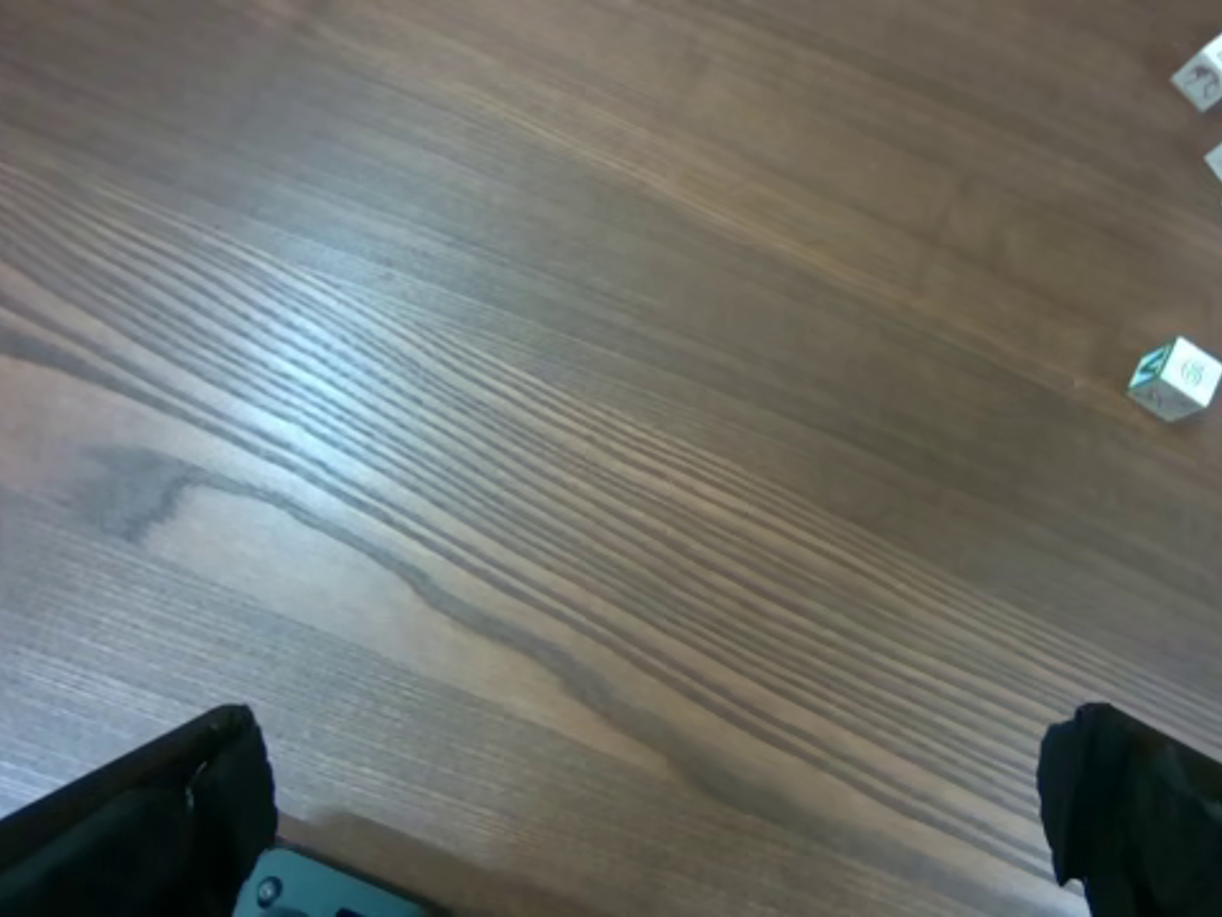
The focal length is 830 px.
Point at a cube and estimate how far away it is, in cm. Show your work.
Location: (1172, 380)
Opposite edges: (1154, 413), (1198, 348)
Size in the image = √((1198 - 1154)² + (413 - 348)²) = 78 px
Physical size ≈ 4.1 cm
Depth = focal length · physical size / size in the image = 830 · 4.1 / 78 = 43.6 cm
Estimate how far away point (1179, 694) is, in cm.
42.6
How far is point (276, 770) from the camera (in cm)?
35.6
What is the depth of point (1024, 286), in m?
0.47
